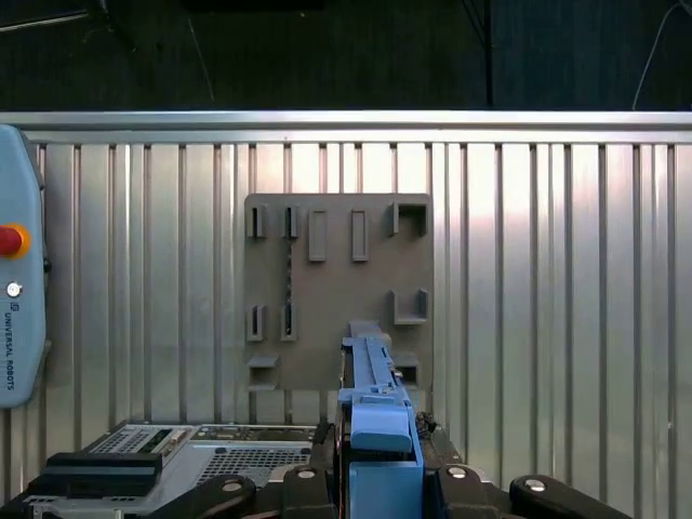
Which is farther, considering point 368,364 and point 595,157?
point 595,157

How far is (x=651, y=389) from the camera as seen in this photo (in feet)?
1.582

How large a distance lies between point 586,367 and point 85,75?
1.516 m

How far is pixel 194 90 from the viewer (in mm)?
1299

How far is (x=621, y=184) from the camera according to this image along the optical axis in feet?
1.577

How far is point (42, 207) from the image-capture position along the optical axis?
477 mm

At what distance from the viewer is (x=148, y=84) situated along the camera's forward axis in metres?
1.299

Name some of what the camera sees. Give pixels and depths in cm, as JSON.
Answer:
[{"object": "teach pendant", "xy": [22, 314], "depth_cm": 43.4}, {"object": "grey fixture plate", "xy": [336, 293], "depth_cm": 46.9}, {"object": "red stop button", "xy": [9, 241], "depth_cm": 41.8}]

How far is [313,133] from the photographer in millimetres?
477

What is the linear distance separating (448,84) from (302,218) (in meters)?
1.027

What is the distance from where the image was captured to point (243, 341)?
47.6 cm

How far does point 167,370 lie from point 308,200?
9.75 inches

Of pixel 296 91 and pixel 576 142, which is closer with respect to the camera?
pixel 576 142

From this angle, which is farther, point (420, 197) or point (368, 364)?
point (420, 197)

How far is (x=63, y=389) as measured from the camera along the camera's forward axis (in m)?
0.477

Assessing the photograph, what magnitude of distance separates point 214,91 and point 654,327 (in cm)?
126.4

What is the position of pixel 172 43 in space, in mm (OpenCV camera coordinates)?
(-533, -676, 1299)

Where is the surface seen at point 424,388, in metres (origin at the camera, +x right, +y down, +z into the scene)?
(0.087, 0.138, 0.476)
